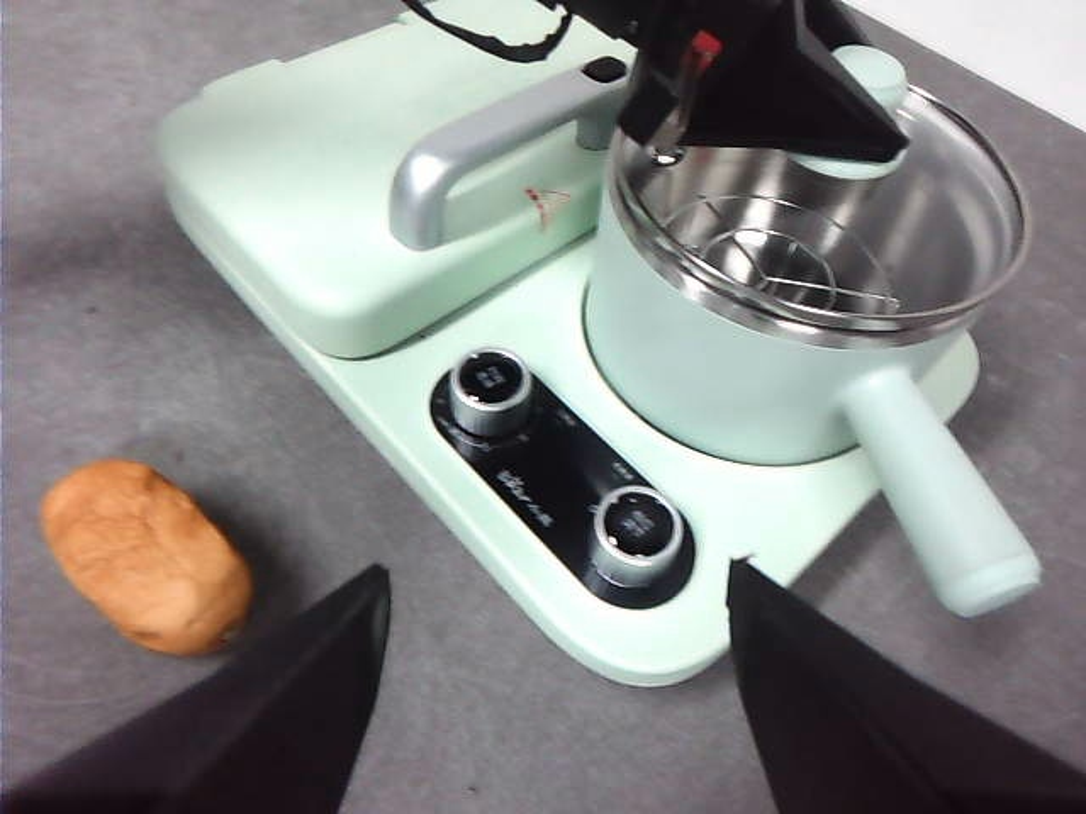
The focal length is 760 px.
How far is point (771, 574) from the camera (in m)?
0.297
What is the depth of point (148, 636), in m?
0.285
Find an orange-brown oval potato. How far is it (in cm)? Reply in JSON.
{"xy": [129, 538], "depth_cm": 29.4}
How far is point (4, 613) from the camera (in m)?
0.316
